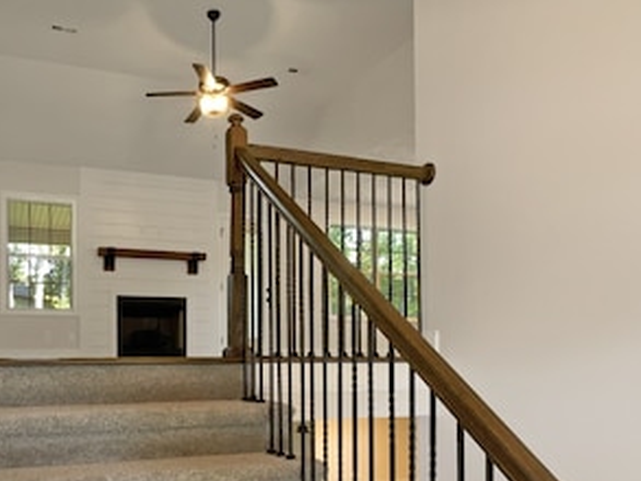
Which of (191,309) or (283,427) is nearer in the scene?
(283,427)

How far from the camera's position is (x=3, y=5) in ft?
17.4

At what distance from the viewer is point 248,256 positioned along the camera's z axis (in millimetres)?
3148

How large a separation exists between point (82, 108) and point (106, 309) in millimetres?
2224

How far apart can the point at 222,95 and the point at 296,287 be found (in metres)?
2.95

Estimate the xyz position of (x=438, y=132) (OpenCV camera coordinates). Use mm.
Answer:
(552, -508, 3434)

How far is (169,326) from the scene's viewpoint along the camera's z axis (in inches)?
294

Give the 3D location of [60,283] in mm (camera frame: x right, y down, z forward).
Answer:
(-3028, 482, 6931)

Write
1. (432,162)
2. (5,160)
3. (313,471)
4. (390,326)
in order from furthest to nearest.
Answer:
(5,160), (432,162), (313,471), (390,326)

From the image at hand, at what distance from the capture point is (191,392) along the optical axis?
2.49m

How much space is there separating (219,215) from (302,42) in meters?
2.38

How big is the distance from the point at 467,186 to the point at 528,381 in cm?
97

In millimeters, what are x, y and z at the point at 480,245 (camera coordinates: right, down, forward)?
(698, 51, 3078)

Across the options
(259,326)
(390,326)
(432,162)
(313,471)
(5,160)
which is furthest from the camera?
(5,160)

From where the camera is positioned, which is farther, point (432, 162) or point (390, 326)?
point (432, 162)

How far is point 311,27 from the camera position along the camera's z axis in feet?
20.4

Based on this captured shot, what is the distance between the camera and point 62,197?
705 centimetres

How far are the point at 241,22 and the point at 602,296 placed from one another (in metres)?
4.43

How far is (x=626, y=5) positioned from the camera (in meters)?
2.59

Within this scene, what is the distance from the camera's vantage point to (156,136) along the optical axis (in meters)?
7.25

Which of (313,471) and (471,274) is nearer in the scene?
(313,471)

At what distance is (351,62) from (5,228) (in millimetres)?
4082

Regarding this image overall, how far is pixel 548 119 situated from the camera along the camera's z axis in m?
2.83
